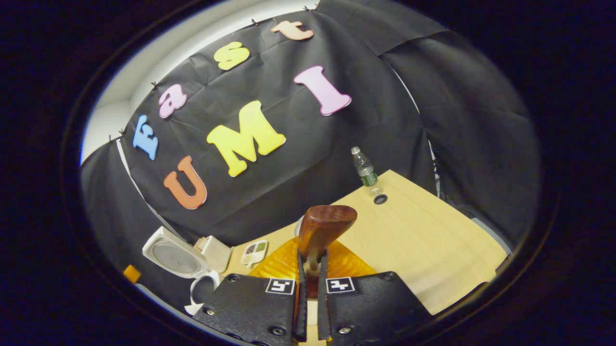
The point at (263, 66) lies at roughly 60 centimeters from the camera.
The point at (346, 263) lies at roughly 9 centimeters from the camera.
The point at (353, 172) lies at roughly 76 centimeters from the camera.
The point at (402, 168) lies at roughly 76 centimeters from the camera.
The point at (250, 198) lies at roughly 76 centimeters from the camera.
